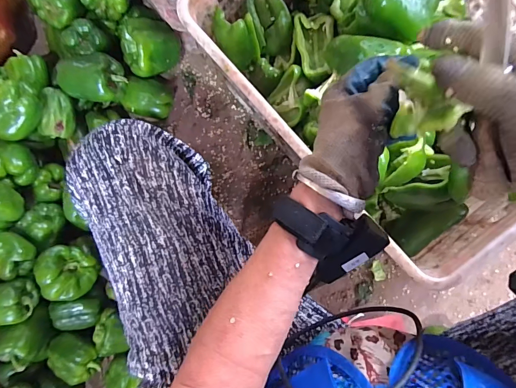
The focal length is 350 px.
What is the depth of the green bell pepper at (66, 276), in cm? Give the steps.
Edges: (33, 273), (98, 273)
True span ~ 12.6 cm
Span in pixels = 98 - 33 = 65 px
Depth = focal length * true span / span in pixels = 350 * 12.6 / 65 = 67.8 cm
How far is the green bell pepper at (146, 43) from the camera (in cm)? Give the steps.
Edges: (120, 46), (181, 46)
True span ~ 12.2 cm
Span in pixels = 181 - 120 = 61 px
Depth = focal length * true span / span in pixels = 350 * 12.2 / 61 = 70.0 cm
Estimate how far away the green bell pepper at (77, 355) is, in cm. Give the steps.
Edges: (46, 363), (98, 363)
True span ~ 10.9 cm
Span in pixels = 98 - 46 = 52 px
Depth = focal length * true span / span in pixels = 350 * 10.9 / 52 = 73.4 cm
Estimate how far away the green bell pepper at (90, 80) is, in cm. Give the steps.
Edges: (55, 79), (126, 79)
True span ~ 13.8 cm
Span in pixels = 126 - 55 = 71 px
Depth = focal length * true span / span in pixels = 350 * 13.8 / 71 = 68.0 cm
